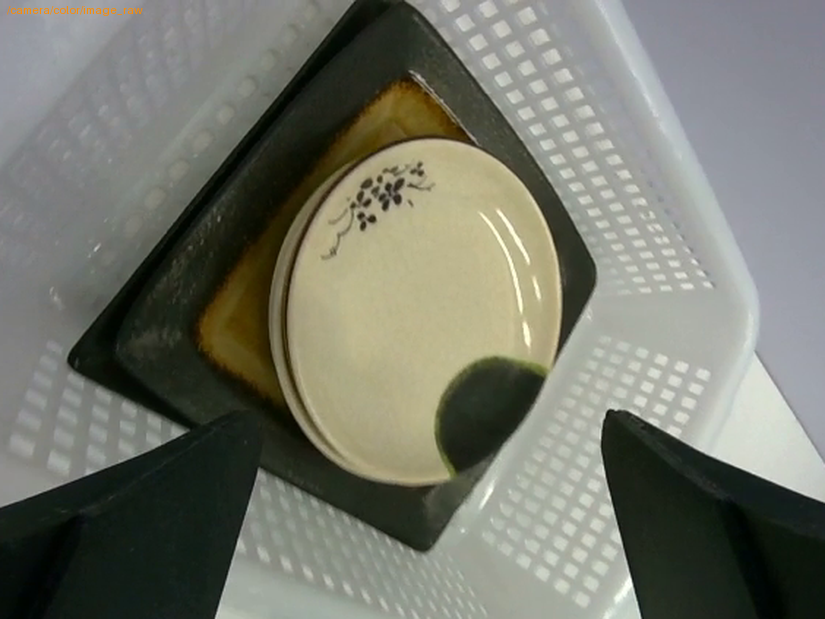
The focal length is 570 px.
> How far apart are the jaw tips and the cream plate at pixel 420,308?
0.111 metres.
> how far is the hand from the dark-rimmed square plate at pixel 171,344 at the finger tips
0.113 metres.
